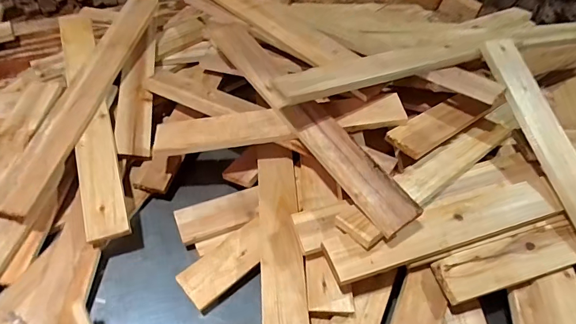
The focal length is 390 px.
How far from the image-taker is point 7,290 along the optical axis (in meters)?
0.54

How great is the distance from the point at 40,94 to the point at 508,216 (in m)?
0.79

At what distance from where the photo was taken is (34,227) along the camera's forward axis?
58.9cm

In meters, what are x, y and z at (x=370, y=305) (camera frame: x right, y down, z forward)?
(0.111, 0.194, 0.530)

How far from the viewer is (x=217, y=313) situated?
1.846ft

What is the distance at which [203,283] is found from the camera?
1.828 ft

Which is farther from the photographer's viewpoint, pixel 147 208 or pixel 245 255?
pixel 147 208

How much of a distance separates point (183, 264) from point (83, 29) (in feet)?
1.67

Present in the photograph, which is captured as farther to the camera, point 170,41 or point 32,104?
point 170,41

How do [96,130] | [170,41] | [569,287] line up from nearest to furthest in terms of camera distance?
[569,287], [96,130], [170,41]

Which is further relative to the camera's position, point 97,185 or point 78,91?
point 78,91

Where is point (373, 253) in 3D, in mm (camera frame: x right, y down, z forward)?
(110, 118, 506)

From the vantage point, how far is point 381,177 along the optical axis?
53.6 cm

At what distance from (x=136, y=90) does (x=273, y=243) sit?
40.1 cm

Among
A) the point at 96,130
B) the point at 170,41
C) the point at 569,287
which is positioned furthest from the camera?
the point at 170,41

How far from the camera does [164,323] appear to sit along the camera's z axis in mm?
547

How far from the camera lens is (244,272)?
577mm

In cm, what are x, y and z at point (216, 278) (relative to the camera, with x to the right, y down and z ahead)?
(-10.2, 16.8, 56.6)

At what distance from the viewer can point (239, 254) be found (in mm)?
588

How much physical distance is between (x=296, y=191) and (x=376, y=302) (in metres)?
0.20

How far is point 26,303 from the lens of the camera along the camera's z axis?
533mm

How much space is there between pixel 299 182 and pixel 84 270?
0.34 m

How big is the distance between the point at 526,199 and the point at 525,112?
14.2 cm
